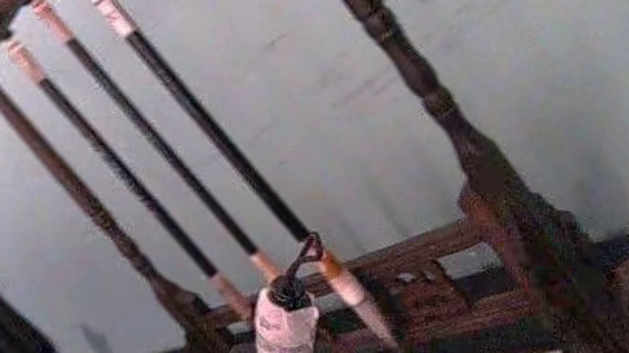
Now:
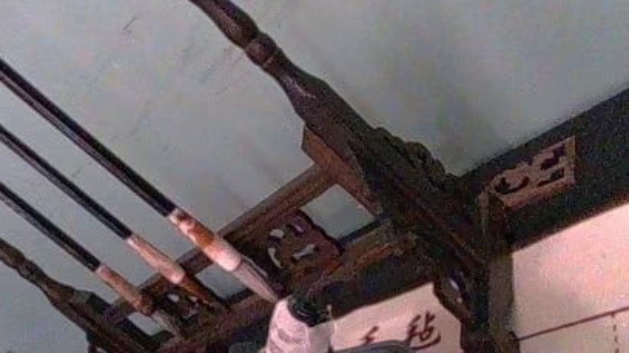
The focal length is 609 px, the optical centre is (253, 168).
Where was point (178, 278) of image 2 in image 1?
hidden
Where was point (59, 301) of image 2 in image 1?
[164, 296]
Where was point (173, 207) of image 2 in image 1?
[306, 234]
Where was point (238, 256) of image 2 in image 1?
[363, 293]
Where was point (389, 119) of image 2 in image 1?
[524, 175]
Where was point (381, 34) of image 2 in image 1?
[536, 91]
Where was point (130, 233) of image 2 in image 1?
[256, 250]
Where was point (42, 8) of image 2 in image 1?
[192, 13]
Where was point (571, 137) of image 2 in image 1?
out of view
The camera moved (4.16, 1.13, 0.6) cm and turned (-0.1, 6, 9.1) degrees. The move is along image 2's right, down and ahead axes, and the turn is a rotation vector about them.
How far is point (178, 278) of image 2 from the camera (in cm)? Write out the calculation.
Same point in image 1: hidden, so can't triangulate
Depth ≈ 34.5 cm
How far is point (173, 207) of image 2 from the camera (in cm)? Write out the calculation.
Same point in image 1: (306, 234)
Lens distortion: small
Without the rotation = (306, 234) rotated by (0.1, -6, -9.1) degrees = (252, 229)
Parallax in x = 252 − 173 = 79 px
Pixels from centre = 252 − 253 = -1 px
Depth = (focal length × move right − pixels from centre × move ahead) / parallax = (609 × 4.16 − (-1) × 0.6) / 79 = (2533.44 − (-0.6)) / 79 = 2534.04 / 79 = 32.1 cm
